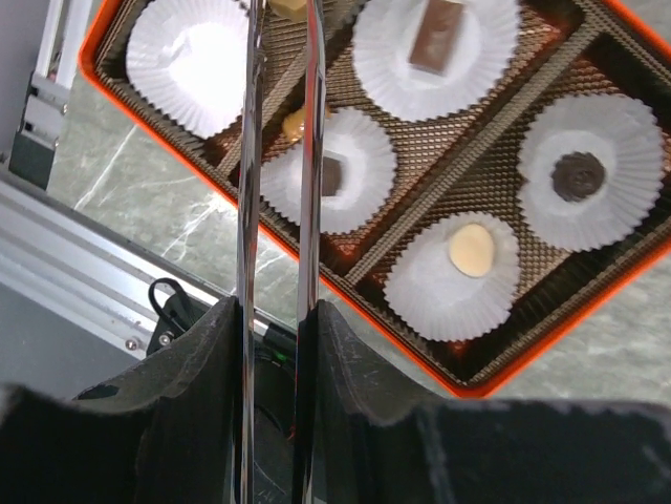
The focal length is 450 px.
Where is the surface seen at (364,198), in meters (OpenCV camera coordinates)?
(0.018, -0.034, 0.290)

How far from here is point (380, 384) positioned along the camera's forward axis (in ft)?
0.262

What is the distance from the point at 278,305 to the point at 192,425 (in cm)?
27.6

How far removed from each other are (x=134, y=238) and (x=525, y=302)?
28.9 centimetres

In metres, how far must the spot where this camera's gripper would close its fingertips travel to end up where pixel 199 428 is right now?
0.071

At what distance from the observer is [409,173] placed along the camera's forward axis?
29.1 centimetres

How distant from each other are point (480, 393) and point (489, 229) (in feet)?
0.330

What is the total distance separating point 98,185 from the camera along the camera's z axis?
34.1cm

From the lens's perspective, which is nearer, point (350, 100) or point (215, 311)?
point (215, 311)

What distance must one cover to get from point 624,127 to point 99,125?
34.3cm

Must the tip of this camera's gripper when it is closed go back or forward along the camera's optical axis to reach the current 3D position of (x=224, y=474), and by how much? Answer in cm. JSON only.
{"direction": "back", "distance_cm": 4.4}

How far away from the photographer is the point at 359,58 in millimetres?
266

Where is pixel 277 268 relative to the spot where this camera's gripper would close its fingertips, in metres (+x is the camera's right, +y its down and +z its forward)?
(-0.026, -0.006, 0.191)

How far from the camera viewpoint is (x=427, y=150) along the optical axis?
28.8 centimetres

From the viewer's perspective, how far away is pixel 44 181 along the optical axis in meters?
0.361

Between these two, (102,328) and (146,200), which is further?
(102,328)

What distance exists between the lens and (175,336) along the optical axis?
1.159 ft

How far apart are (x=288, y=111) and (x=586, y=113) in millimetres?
167

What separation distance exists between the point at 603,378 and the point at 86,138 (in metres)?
0.415

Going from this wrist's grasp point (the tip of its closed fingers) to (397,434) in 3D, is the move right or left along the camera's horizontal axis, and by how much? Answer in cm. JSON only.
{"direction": "right", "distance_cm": 2.4}

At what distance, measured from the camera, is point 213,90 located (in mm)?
289

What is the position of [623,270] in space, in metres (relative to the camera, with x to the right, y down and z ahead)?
(0.156, 0.010, 0.257)

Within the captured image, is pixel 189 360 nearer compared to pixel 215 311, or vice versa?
pixel 189 360

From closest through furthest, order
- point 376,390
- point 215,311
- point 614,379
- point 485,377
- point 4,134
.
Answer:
point 376,390, point 215,311, point 485,377, point 614,379, point 4,134

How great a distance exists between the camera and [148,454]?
52 millimetres

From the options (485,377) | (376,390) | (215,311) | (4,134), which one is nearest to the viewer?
(376,390)

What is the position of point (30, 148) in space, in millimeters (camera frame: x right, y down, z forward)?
(-256, -87, 358)
